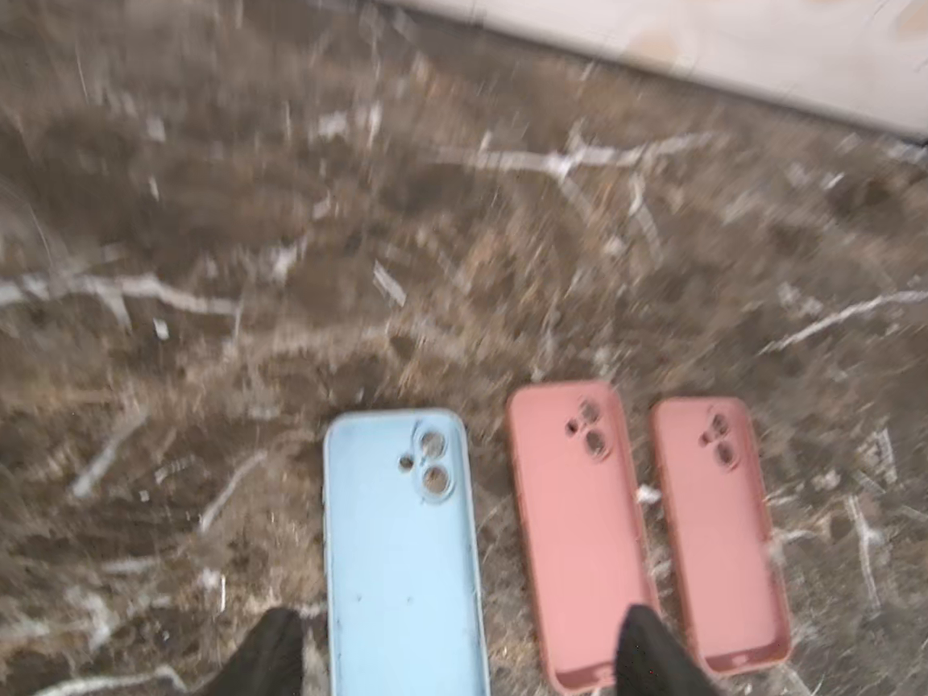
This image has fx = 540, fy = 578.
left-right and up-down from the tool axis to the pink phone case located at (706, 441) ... right: 17.3 cm / down: 13.7 cm
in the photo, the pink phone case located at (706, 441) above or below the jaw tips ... above
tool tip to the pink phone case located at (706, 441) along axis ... 23.2 cm
